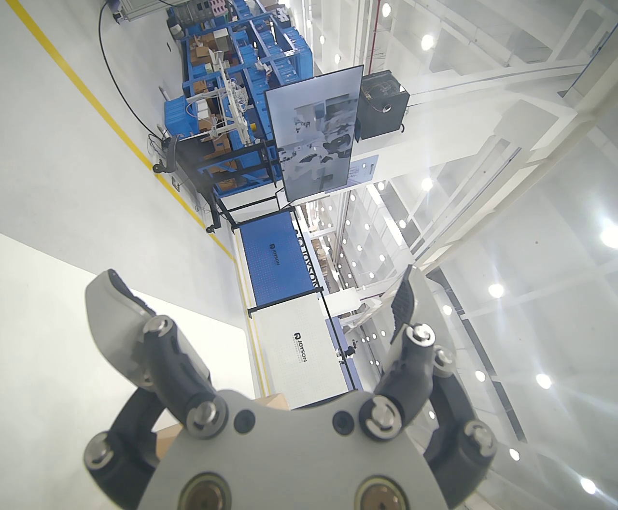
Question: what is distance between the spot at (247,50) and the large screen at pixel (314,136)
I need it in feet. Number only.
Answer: 10.4

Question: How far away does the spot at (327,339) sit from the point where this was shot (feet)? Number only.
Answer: 10.5

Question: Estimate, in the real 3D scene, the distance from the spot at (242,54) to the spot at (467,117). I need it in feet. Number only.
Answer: 12.7

